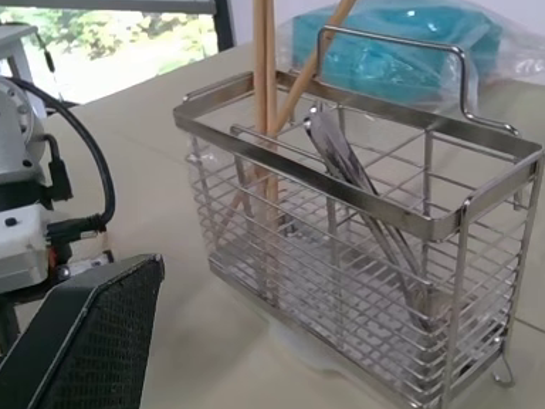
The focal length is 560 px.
- Locate a metal spoon and estimate the distance from the camera (m). Answer "can't see it" if you can't see it.
- [334, 146], 0.264 metres
